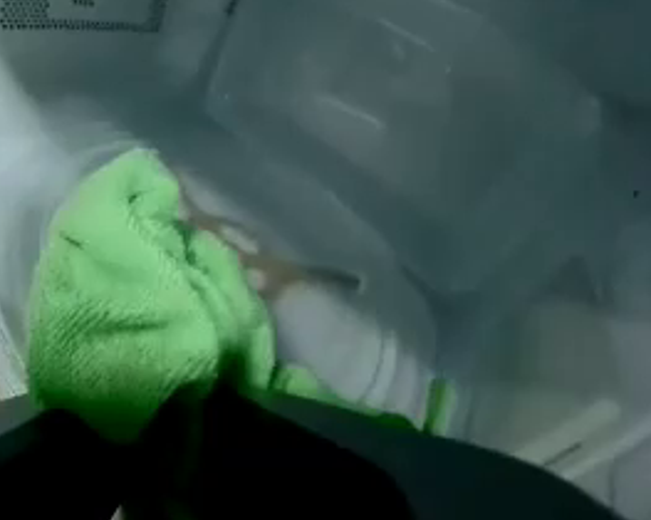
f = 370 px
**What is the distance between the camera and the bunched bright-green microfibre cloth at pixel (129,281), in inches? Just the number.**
3

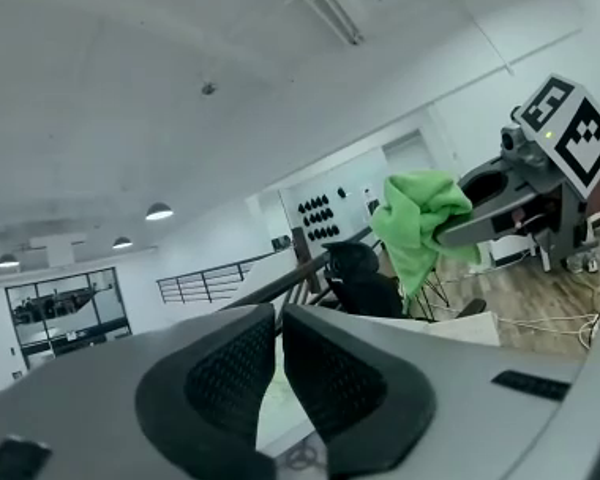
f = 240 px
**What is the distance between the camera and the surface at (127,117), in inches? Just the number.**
100

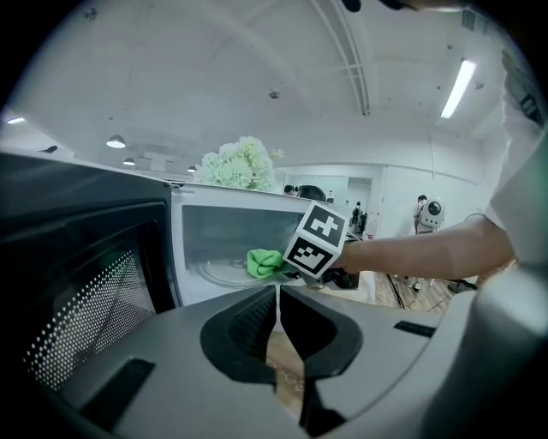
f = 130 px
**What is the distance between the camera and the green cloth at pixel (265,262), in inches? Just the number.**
11

